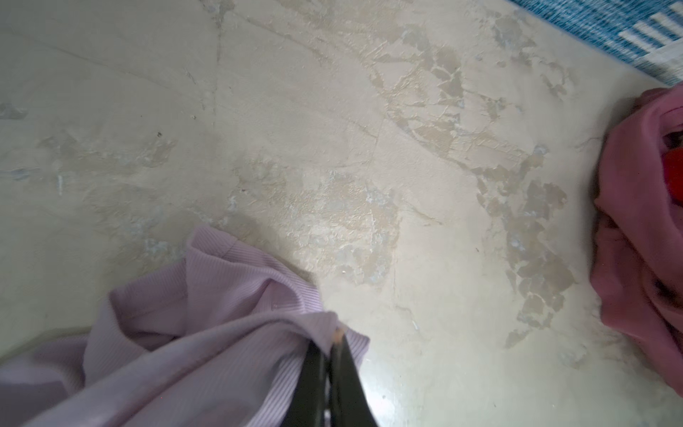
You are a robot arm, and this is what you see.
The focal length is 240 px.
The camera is 7.5 inches above the tabletop.
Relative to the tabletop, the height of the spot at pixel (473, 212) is 0.0 inches.
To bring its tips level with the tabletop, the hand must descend 3.8 inches.
